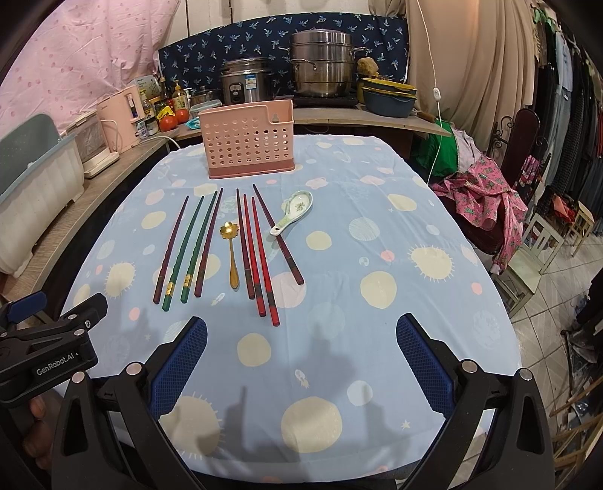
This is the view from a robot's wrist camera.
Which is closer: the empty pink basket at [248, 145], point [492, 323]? Point [492, 323].
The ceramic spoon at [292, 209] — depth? 0.363 m.
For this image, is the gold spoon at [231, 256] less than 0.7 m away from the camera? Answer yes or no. Yes.
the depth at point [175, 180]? 0.457 m.
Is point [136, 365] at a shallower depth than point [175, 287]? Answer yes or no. Yes.
